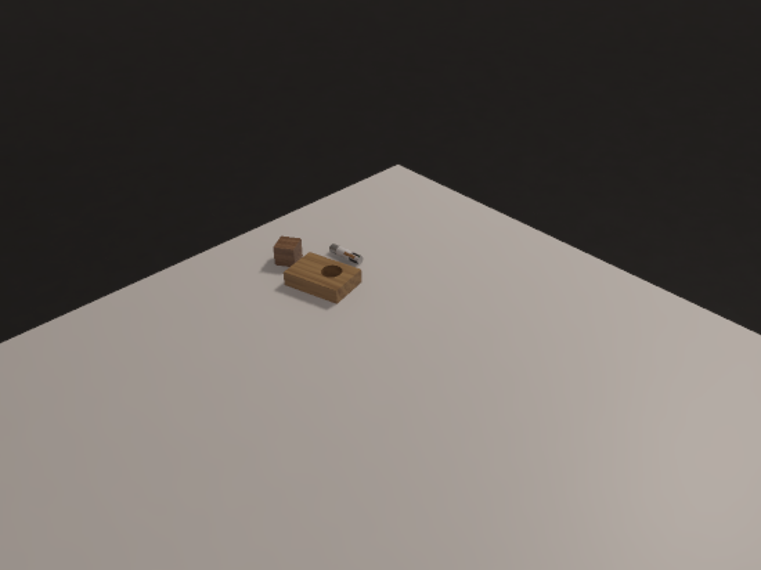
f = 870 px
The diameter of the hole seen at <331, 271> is 24 mm.
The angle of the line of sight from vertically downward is 55°.
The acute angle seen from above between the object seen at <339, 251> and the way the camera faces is 48°.
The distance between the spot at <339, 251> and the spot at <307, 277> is 72 mm.
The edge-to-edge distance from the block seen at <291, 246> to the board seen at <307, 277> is 11 mm.
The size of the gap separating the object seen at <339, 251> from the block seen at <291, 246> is 31 mm.
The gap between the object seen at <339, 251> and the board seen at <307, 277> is 23 mm.
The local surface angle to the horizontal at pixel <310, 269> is 0°.
